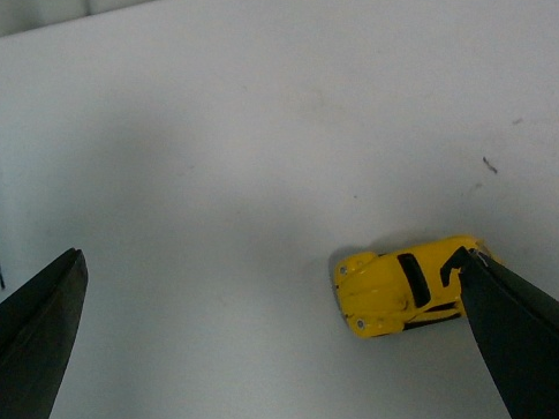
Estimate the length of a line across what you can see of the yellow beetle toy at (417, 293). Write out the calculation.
Actual size ≈ 4.4 cm
Edges: (410, 247), (423, 324)
Size in the image = sqrt((423 - 410)^2 + (324 - 247)^2) = 78 px
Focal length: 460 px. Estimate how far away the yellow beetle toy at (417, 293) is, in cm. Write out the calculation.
Distance from the camera = focal length * actual size / size in the image = 460 * 4.4 / 78 = 25.9 cm
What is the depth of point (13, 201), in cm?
30.4
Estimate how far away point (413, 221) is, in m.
0.32
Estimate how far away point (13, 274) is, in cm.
28.1
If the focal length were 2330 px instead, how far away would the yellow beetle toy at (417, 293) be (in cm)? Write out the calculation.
Distance from the camera = focal length * actual size / size in the image = 2330 * 4.4 / 78 = 131.4 cm
